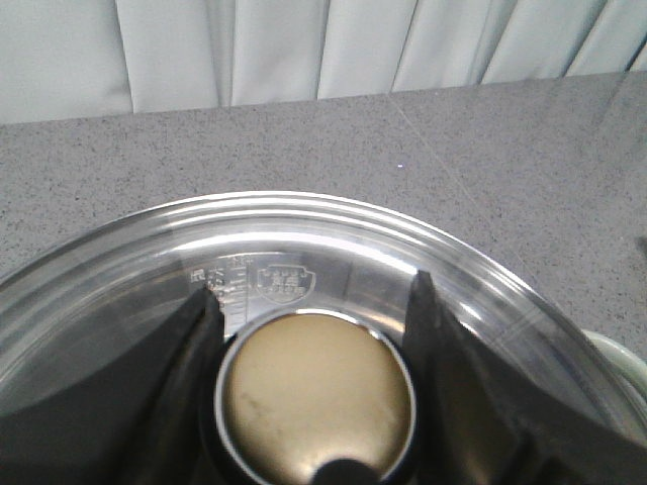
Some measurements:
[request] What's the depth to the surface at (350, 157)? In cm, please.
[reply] approx. 47.7 centimetres
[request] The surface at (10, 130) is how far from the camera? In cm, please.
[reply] approx. 43.6 centimetres
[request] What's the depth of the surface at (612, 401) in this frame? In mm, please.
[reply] approx. 167 millimetres
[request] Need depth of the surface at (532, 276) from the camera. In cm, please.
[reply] approx. 39.6 centimetres
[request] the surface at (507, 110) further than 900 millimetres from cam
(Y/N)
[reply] N
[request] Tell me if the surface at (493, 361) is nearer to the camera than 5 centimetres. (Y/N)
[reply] N
